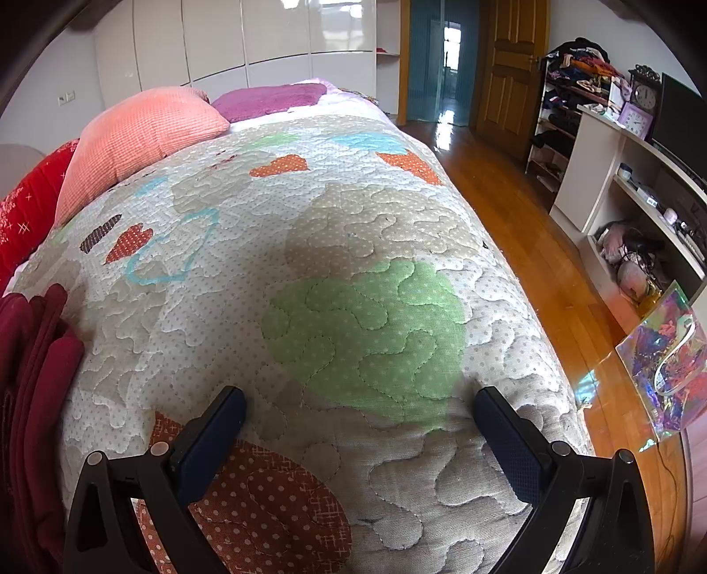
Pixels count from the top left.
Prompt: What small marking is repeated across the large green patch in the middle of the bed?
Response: Pale polka dots

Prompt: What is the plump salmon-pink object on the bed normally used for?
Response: It is normally used to support the head or body while resting.

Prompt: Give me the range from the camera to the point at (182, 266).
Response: 15.5 centimeters.

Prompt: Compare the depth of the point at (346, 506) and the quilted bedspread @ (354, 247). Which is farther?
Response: The quilted bedspread @ (354, 247).

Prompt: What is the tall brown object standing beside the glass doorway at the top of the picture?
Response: A wooden door

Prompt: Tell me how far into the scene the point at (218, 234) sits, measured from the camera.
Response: 17.2 centimeters.

